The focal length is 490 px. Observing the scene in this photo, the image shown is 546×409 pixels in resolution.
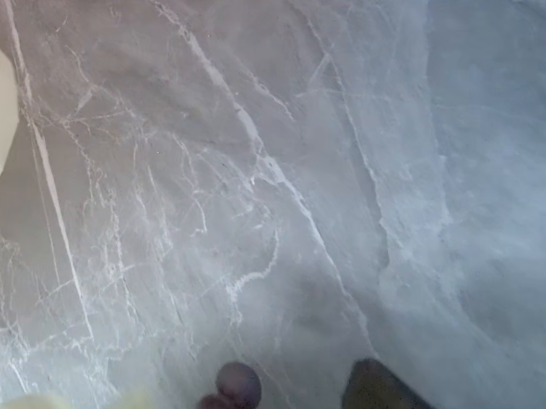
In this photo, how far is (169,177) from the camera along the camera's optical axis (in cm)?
29.0

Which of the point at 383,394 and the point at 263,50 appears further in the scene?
the point at 263,50

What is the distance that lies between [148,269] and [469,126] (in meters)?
0.181

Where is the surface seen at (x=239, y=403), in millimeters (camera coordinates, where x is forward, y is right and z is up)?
(215, -16, -73)

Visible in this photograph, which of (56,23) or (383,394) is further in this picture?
(56,23)

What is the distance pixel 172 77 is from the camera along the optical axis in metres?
0.299

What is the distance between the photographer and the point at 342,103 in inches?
11.60

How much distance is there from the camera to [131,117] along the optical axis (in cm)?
29.6

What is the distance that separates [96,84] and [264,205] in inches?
5.10

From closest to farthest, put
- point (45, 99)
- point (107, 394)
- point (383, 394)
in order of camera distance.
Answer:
1. point (383, 394)
2. point (107, 394)
3. point (45, 99)

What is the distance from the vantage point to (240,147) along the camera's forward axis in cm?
29.2

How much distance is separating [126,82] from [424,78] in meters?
0.168

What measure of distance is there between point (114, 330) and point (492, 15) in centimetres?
26.0

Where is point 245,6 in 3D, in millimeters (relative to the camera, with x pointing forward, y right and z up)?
(305, -16, 117)

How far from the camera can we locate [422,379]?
0.900ft

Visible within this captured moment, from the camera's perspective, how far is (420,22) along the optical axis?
11.82 inches

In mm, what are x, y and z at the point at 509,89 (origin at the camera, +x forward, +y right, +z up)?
(294, 113, 58)

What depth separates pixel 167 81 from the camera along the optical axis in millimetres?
299

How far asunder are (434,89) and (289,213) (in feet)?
0.322

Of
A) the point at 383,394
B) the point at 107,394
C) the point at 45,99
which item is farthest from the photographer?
the point at 45,99

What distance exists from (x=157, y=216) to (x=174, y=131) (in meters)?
0.050

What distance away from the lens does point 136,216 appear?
287mm
